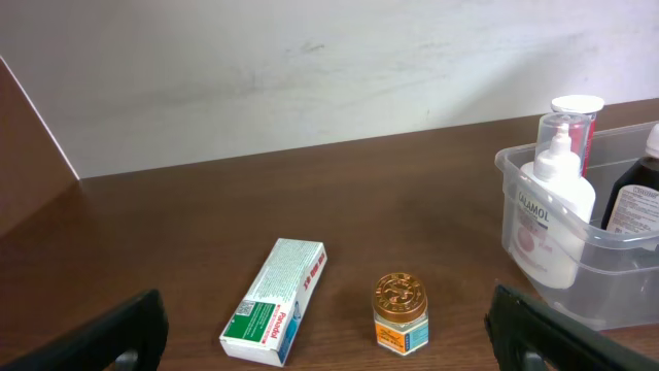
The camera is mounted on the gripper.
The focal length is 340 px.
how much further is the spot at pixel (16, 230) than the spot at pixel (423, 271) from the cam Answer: That's about 8.3 inches.
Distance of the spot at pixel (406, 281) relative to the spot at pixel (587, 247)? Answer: About 5.0 inches, straight-line.
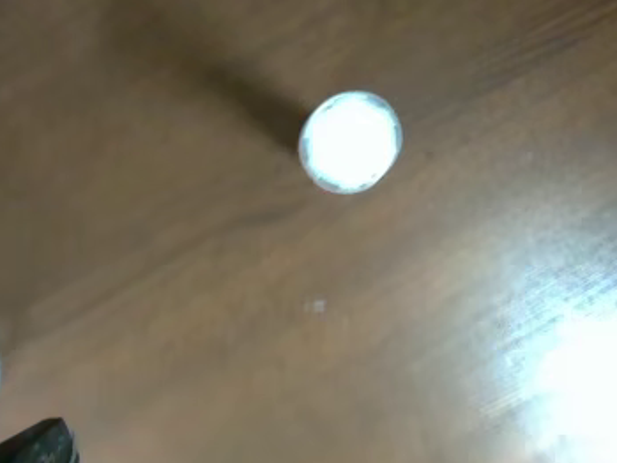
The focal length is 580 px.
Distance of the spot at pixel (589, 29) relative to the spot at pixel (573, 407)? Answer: About 9.9 inches, straight-line.
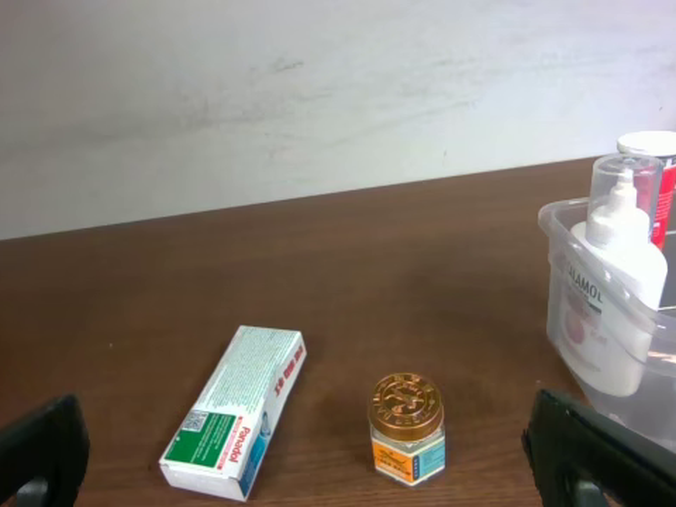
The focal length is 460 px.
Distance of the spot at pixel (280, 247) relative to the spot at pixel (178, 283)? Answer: About 4.6 inches, straight-line.
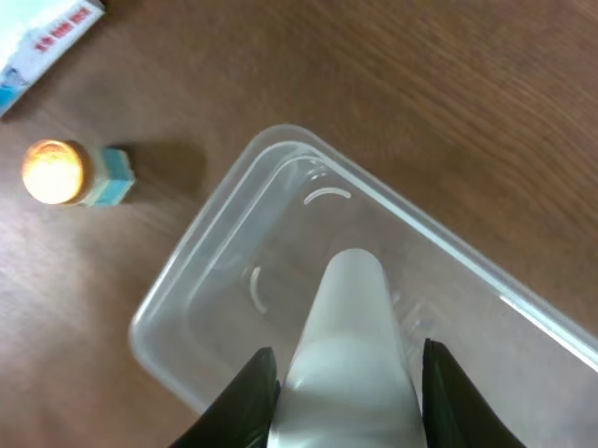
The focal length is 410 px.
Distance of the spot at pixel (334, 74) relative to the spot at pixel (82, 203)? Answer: About 7.2 inches, straight-line.
